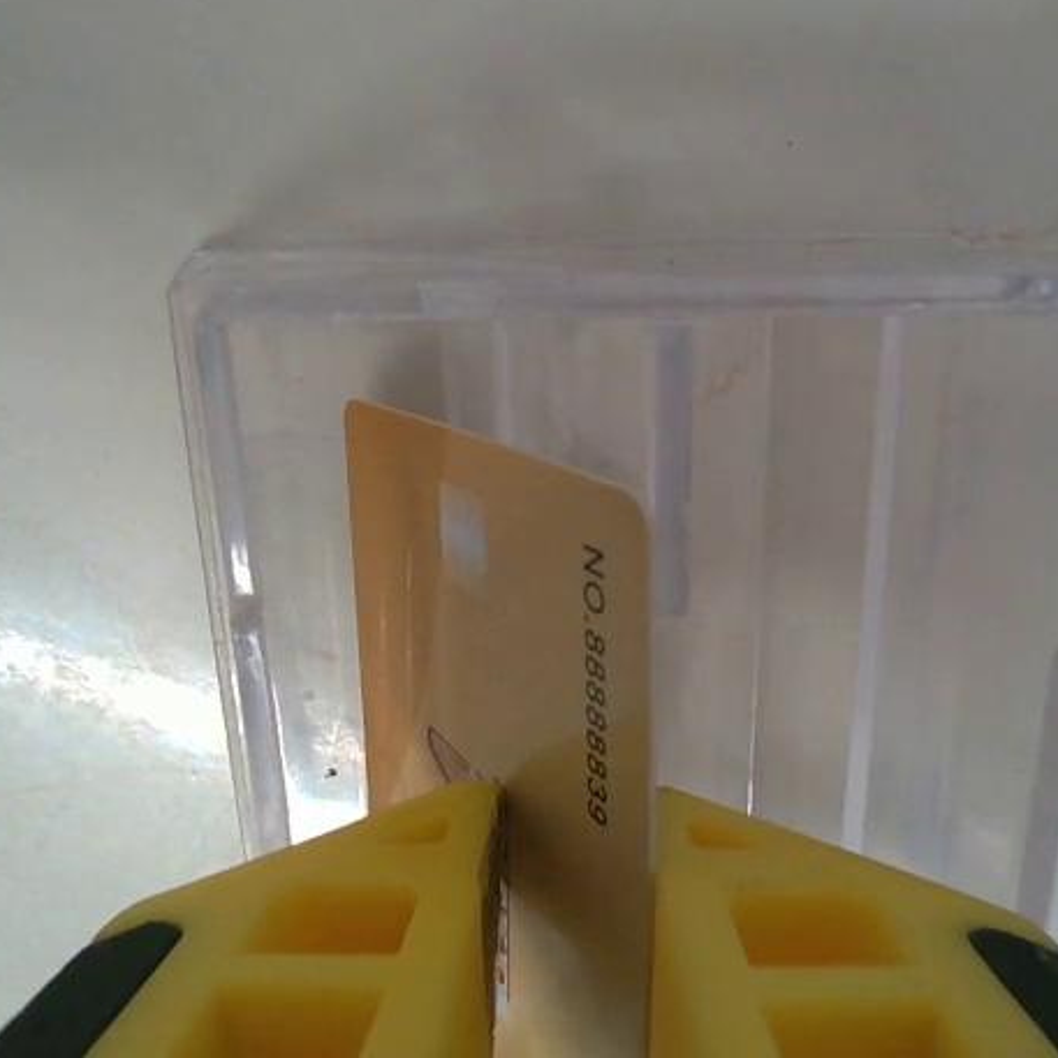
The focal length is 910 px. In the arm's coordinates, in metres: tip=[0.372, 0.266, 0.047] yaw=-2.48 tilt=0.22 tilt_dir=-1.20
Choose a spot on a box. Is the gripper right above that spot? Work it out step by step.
Box: at (971, 501)
Going straight down, the gripper lands at: (571, 827)
Error right in the picture ≈ 0.055 m
Error up in the picture ≈ 0.027 m
Picture right, in the arm's axes = (cos(yaw), sin(yaw)) = (cos(-2.48), sin(-2.48)) = (-0.789, -0.614)
Picture up, in the arm's axes = (-sin(yaw), cos(yaw)) = (0.614, -0.789)
Move = error right * picture right + error up * picture up = 0.055 * (-0.789, -0.614) + 0.027 * (0.614, -0.789) = (-0.027, -0.055) m
Goal = tip + move = (0.372, 0.266) + (-0.027, -0.055) = (0.345, 0.211) m
Length of the move = sqrt((-0.027)^2 + (-0.055)^2) = 0.061 m
Lined up (within 0.02 m)? 0.061 >= 0.02, so no
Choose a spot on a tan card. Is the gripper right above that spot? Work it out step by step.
Tan card: at (503, 561)
Going straight down, the gripper lands at: (571, 827)
Error right in the picture ≈ -0.006 m
Error up in the picture ≈ 0.031 m
Picture right, in the arm's axes = (cos(yaw), sin(yaw)) = (cos(-2.48), sin(-2.48)) = (-0.789, -0.614)
Picture up, in the arm's axes = (-sin(yaw), cos(yaw)) = (0.614, -0.789)
Move = error right * picture right + error up * picture up = -0.006 * (-0.789, -0.614) + 0.031 * (0.614, -0.789) = (0.024, -0.021) m
Goal = tip + move = (0.372, 0.266) + (0.024, -0.021) = (0.396, 0.245) m
Length of the move = sqrt(0.024^2 + (-0.021)^2) = 0.032 m
Lined up (within 0.02 m)? 0.032 >= 0.02, so no
